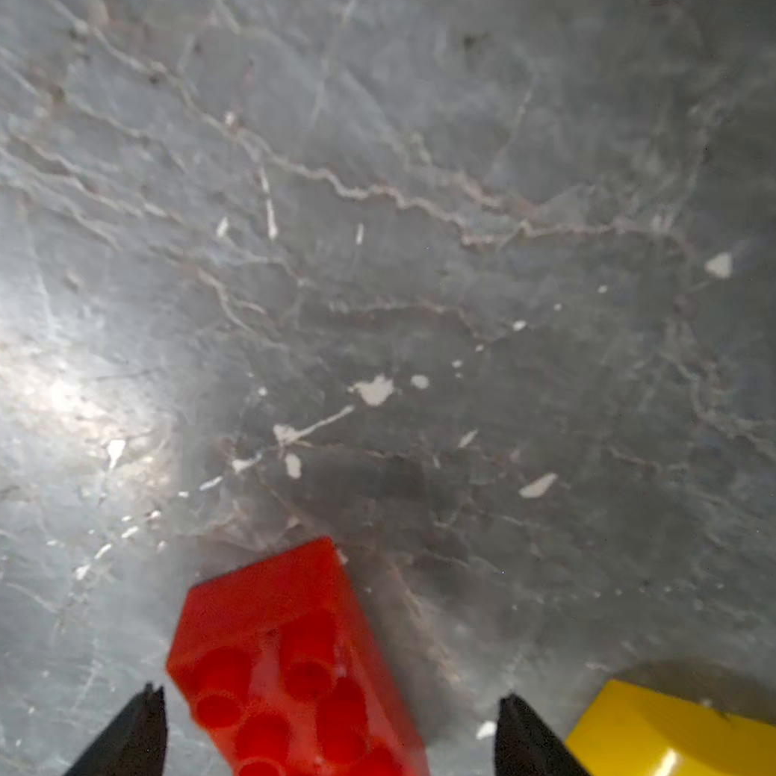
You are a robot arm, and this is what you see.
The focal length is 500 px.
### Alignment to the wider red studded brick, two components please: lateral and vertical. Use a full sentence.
The lateral and vertical move bringing the gripper in line with the wider red studded brick is 0.6 cm left and 0.7 cm up.

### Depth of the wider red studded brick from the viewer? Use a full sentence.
The camera is separated from the wider red studded brick by 9.0 cm.

